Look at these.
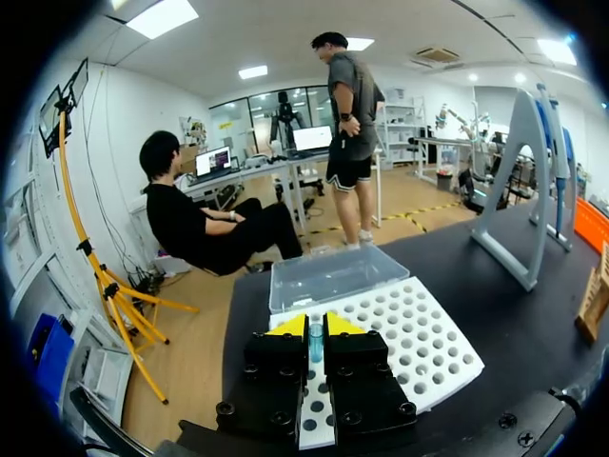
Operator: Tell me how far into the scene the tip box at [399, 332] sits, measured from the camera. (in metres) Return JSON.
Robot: {"value_m": 0.12}
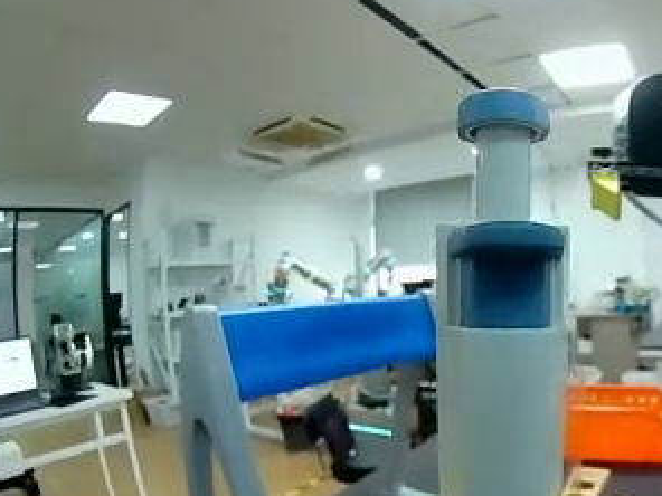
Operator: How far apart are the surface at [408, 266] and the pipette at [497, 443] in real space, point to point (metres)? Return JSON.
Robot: {"value_m": 6.45}
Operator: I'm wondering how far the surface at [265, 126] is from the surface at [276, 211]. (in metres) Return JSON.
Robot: {"value_m": 1.69}
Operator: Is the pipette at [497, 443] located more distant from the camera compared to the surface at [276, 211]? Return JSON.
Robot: {"value": false}
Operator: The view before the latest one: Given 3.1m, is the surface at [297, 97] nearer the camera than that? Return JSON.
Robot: {"value": false}
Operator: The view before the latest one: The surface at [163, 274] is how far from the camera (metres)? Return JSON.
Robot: {"value_m": 1.61}
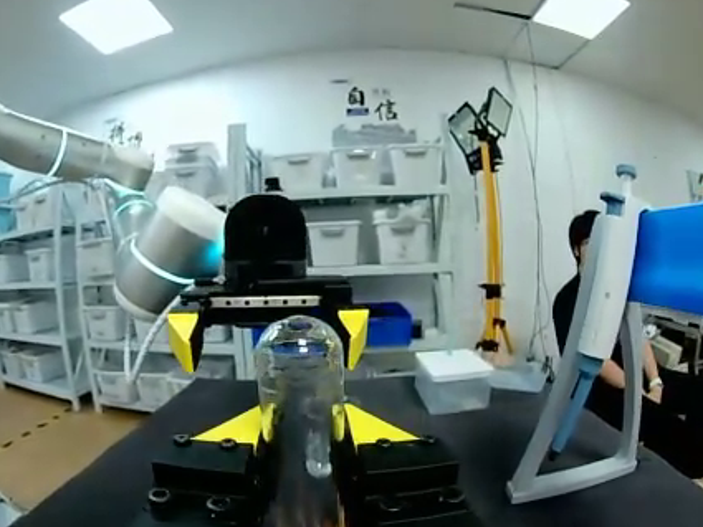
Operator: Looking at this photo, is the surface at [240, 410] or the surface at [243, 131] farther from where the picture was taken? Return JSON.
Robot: {"value": "surface at [243, 131]"}
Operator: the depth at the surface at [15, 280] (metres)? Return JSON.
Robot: {"value_m": 1.87}
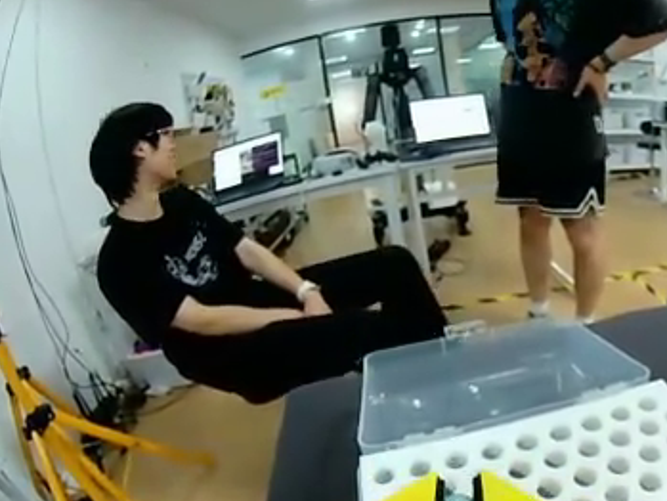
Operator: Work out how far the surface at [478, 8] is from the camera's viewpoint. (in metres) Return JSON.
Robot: {"value_m": 4.75}
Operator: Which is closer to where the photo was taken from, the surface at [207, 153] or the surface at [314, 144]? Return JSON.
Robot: {"value": "surface at [207, 153]"}
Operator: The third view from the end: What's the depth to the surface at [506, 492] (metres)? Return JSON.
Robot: {"value_m": 0.08}
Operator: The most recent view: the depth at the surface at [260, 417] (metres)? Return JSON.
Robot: {"value_m": 1.49}
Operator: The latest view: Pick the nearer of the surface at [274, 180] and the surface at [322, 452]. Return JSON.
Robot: {"value": "surface at [322, 452]"}
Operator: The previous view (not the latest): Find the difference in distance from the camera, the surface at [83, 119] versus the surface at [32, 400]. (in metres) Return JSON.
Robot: {"value_m": 0.61}
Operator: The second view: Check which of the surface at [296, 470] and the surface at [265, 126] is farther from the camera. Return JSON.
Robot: {"value": "surface at [265, 126]"}
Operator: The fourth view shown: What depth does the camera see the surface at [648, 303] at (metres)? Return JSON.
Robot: {"value_m": 1.45}
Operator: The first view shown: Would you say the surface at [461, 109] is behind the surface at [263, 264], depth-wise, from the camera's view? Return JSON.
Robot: {"value": true}
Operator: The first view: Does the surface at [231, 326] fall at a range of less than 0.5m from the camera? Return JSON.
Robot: {"value": true}
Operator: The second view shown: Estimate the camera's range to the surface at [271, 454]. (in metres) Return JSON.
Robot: {"value_m": 3.07}
